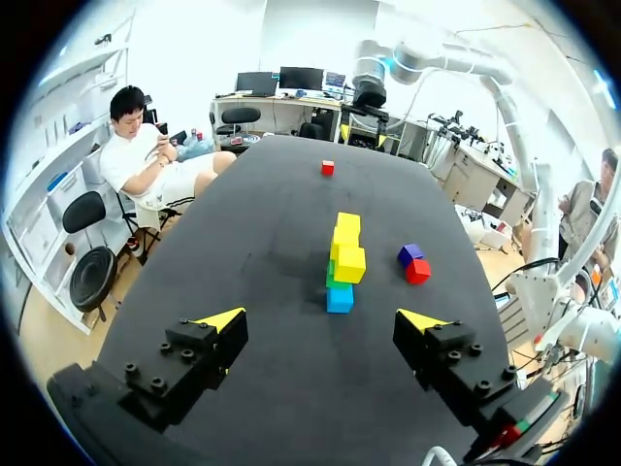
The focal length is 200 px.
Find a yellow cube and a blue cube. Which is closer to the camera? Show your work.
Yellow cube: pixel (350, 269), depth ≈ 21.9 cm
Blue cube: pixel (340, 296), depth ≈ 25.2 cm
Compare the depths: 21.9 < 25.2
Closer: yellow cube
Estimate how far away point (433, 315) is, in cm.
27.6
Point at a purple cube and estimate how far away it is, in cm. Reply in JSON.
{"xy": [410, 251], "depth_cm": 32.9}
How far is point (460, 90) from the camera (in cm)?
189.9
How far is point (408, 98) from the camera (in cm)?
224.2
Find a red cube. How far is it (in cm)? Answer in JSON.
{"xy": [419, 271], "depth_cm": 30.1}
